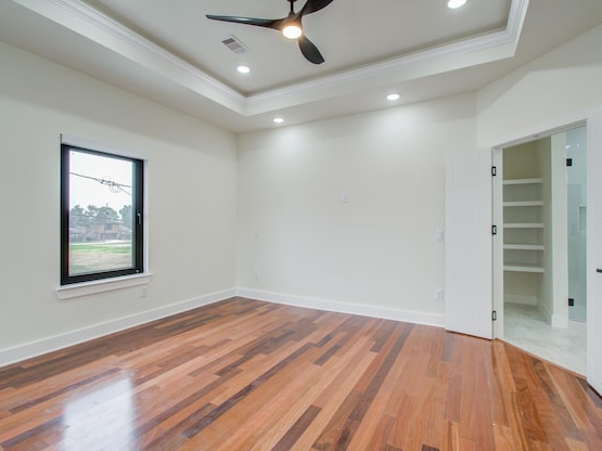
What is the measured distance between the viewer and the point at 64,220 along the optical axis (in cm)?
314

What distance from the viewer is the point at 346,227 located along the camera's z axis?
4.26 meters

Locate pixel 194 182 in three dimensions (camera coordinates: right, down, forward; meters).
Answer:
(-1.59, -0.64, 4.52)

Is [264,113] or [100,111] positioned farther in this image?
[264,113]

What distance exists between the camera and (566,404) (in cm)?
204

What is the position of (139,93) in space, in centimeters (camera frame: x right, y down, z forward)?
(-197, -161, 370)

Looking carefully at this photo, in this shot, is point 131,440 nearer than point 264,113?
Yes

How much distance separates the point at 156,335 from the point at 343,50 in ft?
12.3

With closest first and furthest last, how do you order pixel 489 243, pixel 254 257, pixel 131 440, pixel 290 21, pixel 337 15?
1. pixel 131 440
2. pixel 290 21
3. pixel 337 15
4. pixel 489 243
5. pixel 254 257

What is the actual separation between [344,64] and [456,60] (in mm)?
1180

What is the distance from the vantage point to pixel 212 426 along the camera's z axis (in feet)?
6.14

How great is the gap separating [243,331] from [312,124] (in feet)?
10.1

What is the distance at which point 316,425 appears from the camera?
1864mm

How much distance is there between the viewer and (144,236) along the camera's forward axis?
12.8 ft

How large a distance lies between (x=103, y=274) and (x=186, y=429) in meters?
2.39

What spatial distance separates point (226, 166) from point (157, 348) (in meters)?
3.02

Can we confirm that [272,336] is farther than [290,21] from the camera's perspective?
Yes

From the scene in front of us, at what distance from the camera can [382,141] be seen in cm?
400

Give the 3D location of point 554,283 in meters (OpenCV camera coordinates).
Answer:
(3.09, 0.70, 3.54)

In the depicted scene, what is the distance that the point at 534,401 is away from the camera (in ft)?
6.85

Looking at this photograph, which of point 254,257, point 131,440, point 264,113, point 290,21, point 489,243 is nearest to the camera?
point 131,440

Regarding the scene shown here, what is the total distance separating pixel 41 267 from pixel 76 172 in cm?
103

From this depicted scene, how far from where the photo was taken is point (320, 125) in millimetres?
4474
